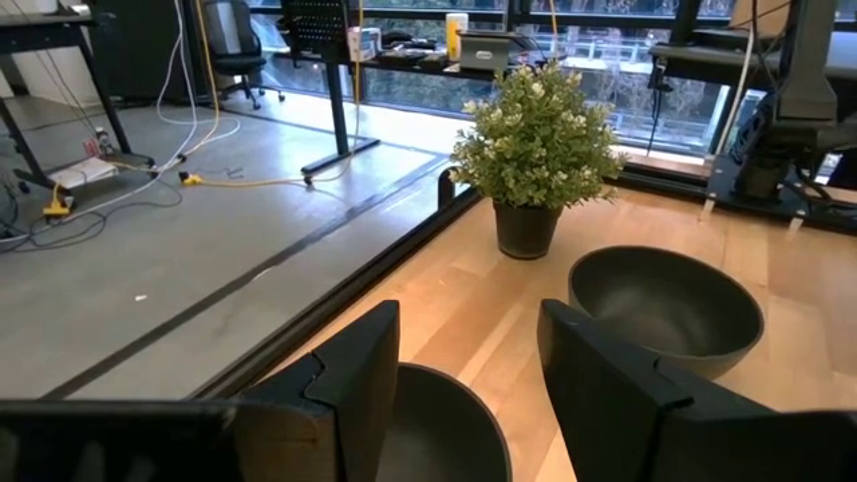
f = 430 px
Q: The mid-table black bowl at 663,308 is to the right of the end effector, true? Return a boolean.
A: True
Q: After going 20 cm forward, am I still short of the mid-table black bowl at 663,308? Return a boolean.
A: True
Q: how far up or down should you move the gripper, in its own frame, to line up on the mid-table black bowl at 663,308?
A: 15.3 cm down
